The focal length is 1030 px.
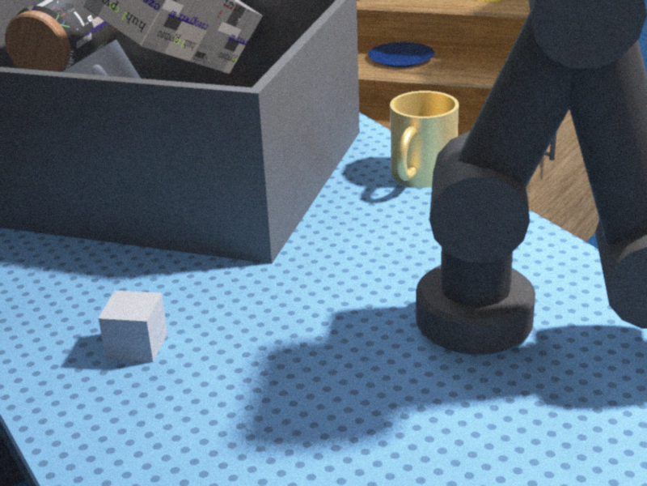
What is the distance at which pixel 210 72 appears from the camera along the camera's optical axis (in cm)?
121.2

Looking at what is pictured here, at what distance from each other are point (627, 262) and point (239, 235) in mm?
364

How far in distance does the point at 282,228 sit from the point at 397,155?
0.474 ft

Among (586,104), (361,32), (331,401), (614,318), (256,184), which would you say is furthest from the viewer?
(361,32)

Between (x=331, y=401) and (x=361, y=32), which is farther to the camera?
(x=361, y=32)

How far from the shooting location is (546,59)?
714 millimetres

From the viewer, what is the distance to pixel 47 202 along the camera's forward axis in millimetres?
1004

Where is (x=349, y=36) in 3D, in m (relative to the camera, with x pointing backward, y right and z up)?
(-1.116, 0.028, 0.223)

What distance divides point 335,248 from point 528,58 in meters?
0.32

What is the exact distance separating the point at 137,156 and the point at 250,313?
18.5cm

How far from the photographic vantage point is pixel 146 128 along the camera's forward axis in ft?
3.04

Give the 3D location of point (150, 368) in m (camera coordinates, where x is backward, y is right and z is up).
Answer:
(-0.827, -0.139, -0.101)

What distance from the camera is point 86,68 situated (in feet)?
3.49

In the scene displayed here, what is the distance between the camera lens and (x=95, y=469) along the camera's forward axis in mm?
729

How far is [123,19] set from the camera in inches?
38.13

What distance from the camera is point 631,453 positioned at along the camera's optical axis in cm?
72.1

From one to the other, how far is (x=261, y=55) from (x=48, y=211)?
320mm

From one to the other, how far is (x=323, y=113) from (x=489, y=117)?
0.33 meters

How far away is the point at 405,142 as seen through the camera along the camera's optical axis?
3.364 ft

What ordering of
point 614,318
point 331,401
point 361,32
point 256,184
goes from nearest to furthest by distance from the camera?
point 331,401
point 614,318
point 256,184
point 361,32

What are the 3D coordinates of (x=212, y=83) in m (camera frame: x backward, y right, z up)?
(-1.219, -0.132, 0.189)

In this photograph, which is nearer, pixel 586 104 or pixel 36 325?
pixel 586 104

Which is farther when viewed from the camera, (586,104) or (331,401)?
(331,401)
